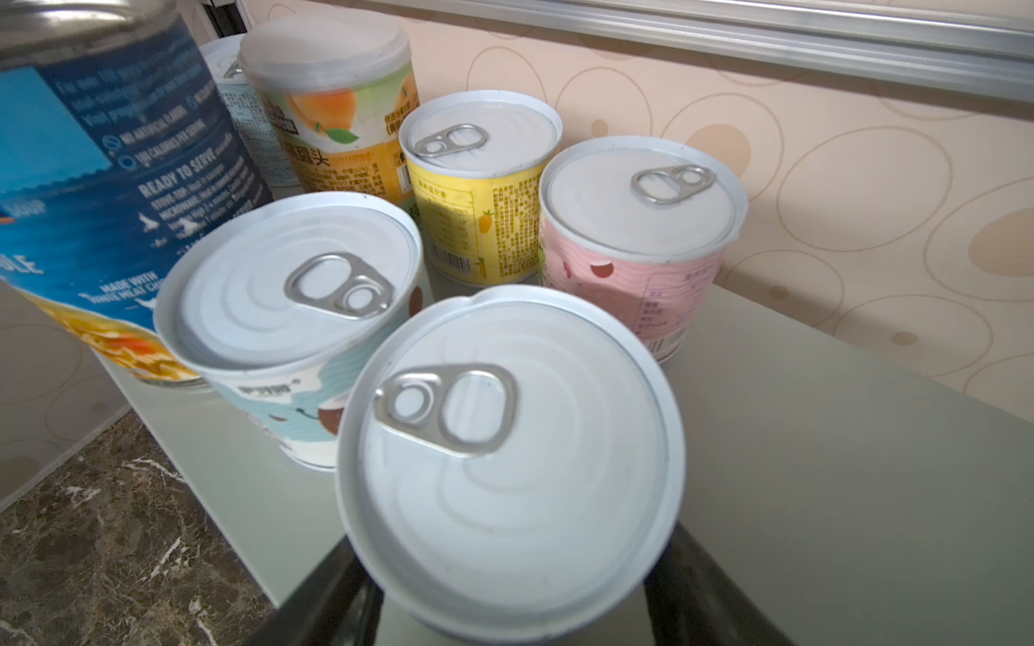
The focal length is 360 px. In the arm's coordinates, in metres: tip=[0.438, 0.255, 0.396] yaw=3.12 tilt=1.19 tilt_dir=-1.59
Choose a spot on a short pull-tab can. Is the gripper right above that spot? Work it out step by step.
Short pull-tab can: pixel (421, 425)
Where the gripper would land: (513, 525)
Offset right in the image ≈ -0.020 m
Offset up in the image ≈ 0.012 m
Image right, in the arm's axes = (cos(yaw), sin(yaw)) = (cos(3.12), sin(3.12)) = (-1.000, 0.022)
Image up, in the arm's axes = (-sin(yaw), cos(yaw)) = (-0.022, -1.000)
Move = offset right · image right + offset up · image up = -0.020 · (-1.000, 0.022) + 0.012 · (-0.022, -1.000) = (0.020, -0.012) m
New position = tip + move = (0.438, 0.255) + (0.020, -0.012) = (0.458, 0.243) m
Length of the move = √(0.020² + (-0.012)²) = 0.023 m
Lined up (within 0.02 m)? 0.023 ≥ 0.02, so no
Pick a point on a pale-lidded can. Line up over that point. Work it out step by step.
Pale-lidded can: pixel (482, 138)
Where the gripper would land: (513, 525)
Offset right in the image ≈ -0.013 m
Offset up in the image ≈ 0.140 m
Image right, in the arm's axes = (cos(yaw), sin(yaw)) = (cos(3.12), sin(3.12)) = (-1.000, 0.022)
Image up, in the arm's axes = (-sin(yaw), cos(yaw)) = (-0.022, -1.000)
Move = offset right · image right + offset up · image up = -0.013 · (-1.000, 0.022) + 0.140 · (-0.022, -1.000) = (0.010, -0.140) m
New position = tip + move = (0.438, 0.255) + (0.010, -0.140) = (0.448, 0.115) m
Length of the move = √(0.010² + (-0.140)²) = 0.140 m
Lined up before the move (within 0.02 m)? 0.140 ≥ 0.02, so no
